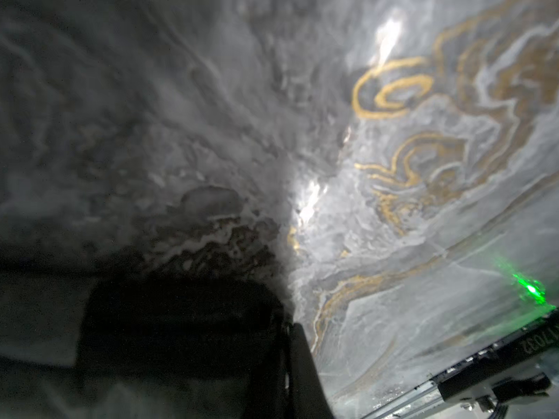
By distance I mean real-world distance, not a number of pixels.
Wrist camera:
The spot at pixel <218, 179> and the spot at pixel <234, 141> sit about 0.4 inches from each other.
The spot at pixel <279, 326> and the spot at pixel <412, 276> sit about 2.1 inches from each other.
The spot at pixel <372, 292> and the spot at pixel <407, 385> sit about 5.1 inches from each other.
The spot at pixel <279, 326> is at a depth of 3.5 inches.
